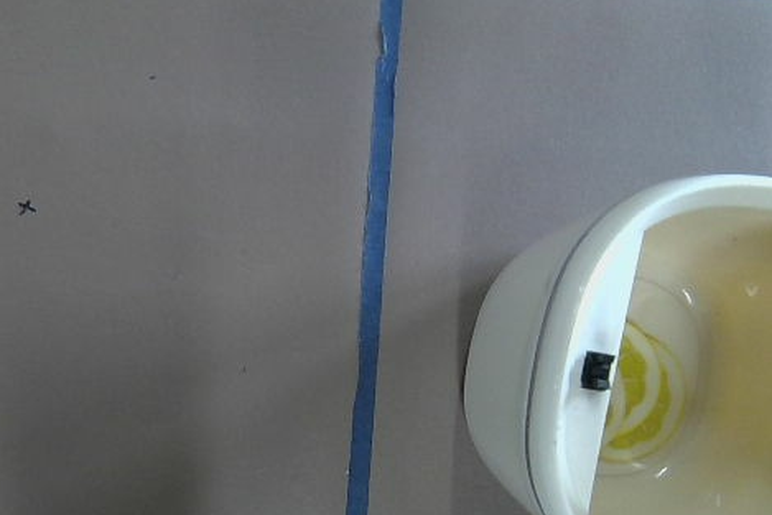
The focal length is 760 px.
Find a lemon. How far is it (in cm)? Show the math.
Location: (646, 407)
Edge pixels: (635, 460), (659, 340)
Size in pixels = √((659 − 635)² + (460 − 340)²) = 122 px
Real size ≈ 5.8 cm
Distance from the camera = focal length × real size / size in pixels = 760 × 5.8 / 122 = 36.1 cm
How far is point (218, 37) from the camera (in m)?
0.360
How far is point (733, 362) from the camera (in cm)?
35.5
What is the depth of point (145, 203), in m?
0.363
